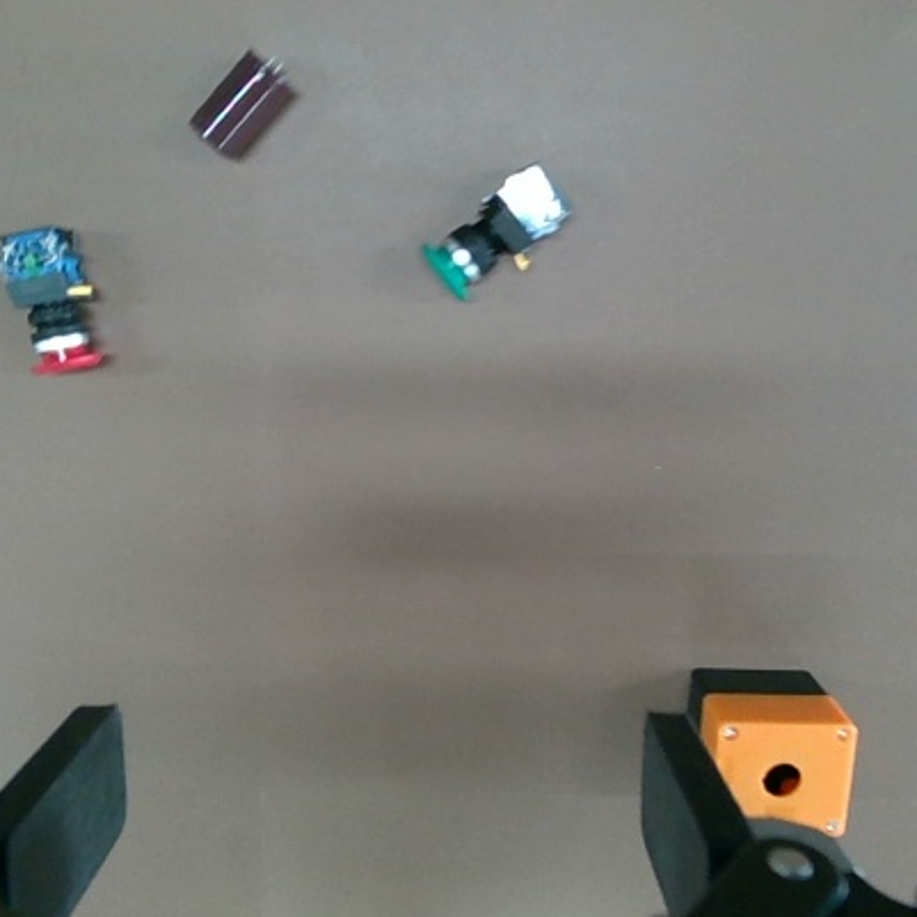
Operator: If the green button seen at (495,241) got shoved away from the red button seen at (51,302), would it move to the right from the camera's view?
Robot: yes
Operator: From the camera's viewpoint, should the red button seen at (51,302) be moved left or right to close the sideways gap to the small dark block seen at (238,104)?
Robot: right
Operator: Seen through the back of a slide of this image, which side holds the orange box seen at (776,748), left or right?
Robot: left
